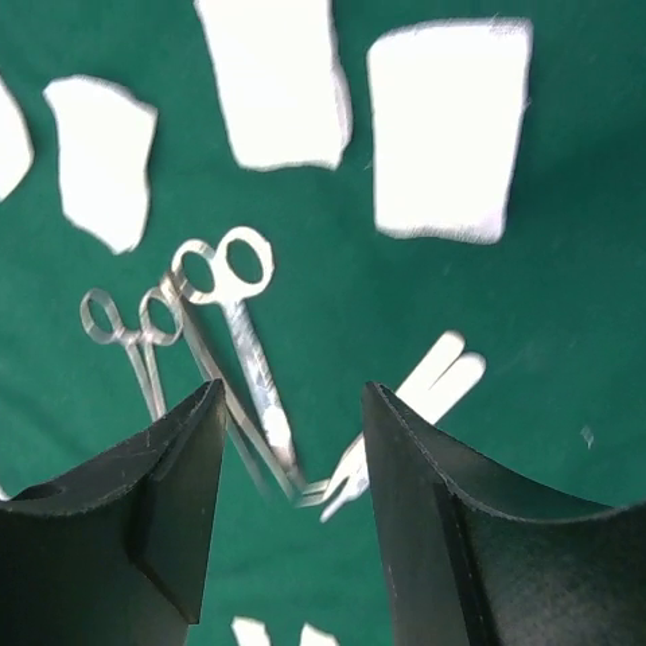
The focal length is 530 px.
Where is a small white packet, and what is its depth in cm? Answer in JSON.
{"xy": [450, 80], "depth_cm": 17.1}
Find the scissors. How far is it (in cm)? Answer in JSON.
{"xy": [150, 335], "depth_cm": 27.4}
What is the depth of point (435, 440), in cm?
10.1
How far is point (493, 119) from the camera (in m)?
0.170
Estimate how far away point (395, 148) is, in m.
0.186
